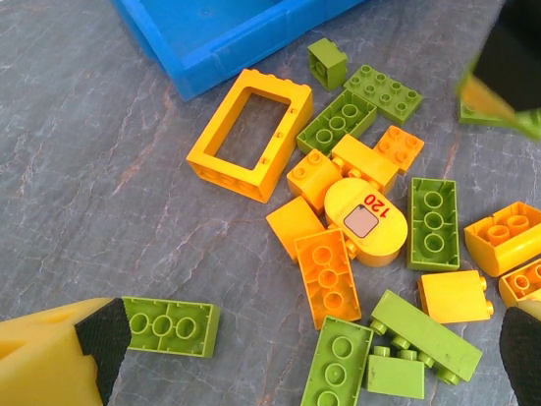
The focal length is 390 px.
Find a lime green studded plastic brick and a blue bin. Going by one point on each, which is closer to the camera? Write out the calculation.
Lime green studded plastic brick: pixel (175, 327), depth: about 24.8 cm
Blue bin: pixel (208, 5), depth: about 41.5 cm
Depths: 24.8 < 41.5
Closer: lime green studded plastic brick
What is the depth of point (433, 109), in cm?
33.7
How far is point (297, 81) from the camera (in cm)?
36.2
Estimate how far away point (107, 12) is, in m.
0.43
